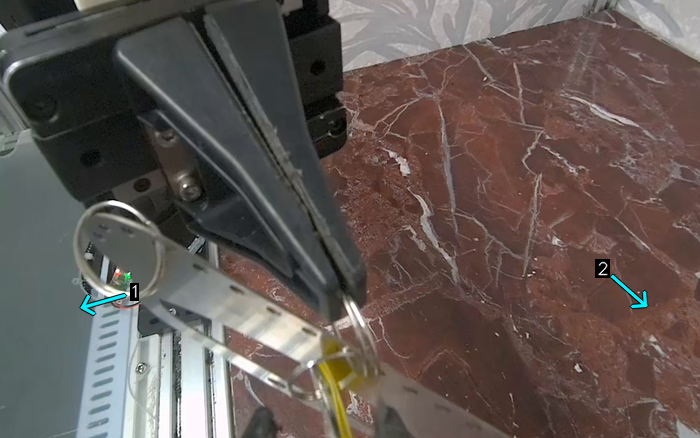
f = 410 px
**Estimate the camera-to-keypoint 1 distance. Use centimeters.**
41.9 cm

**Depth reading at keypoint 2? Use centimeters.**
40.5 cm

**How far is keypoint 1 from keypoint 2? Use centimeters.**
54.5 cm

